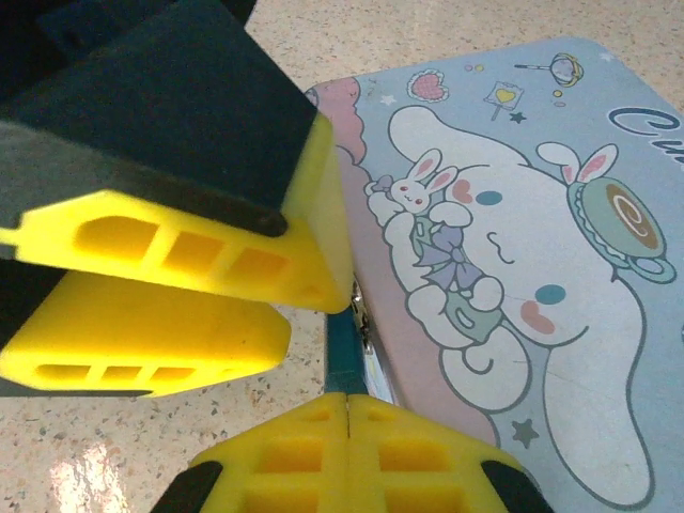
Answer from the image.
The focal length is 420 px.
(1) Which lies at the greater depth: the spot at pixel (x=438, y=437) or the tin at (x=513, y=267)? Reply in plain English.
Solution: My answer is the tin at (x=513, y=267).
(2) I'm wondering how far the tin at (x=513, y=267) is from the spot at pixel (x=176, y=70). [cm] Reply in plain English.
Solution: approx 8 cm
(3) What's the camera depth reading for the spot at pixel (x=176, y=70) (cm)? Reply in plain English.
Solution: About 6 cm.
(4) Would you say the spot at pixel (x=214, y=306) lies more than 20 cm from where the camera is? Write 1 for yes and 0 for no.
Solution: 0
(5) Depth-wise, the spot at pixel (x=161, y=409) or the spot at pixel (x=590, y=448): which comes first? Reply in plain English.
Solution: The spot at pixel (x=590, y=448) is closer.
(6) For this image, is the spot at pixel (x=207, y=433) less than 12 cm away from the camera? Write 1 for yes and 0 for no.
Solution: 0
